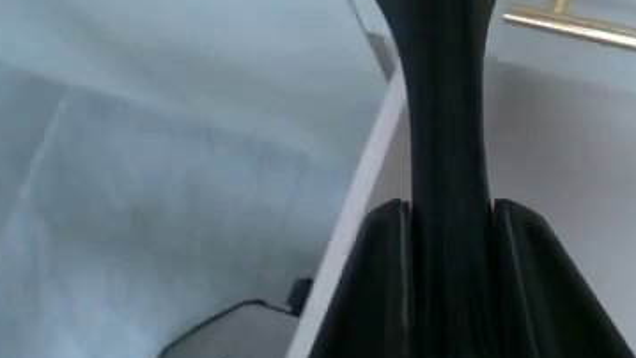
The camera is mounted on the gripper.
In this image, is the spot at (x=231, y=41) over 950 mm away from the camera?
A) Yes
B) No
B)
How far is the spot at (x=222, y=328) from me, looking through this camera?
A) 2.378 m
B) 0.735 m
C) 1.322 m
B)
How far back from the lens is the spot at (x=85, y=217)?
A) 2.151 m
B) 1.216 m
B)
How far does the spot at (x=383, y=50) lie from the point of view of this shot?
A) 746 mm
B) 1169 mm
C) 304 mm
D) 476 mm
D)
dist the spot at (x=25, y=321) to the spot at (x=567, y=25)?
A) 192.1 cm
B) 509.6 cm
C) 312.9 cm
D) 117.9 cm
D)
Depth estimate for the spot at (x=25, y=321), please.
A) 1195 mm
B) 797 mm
A)
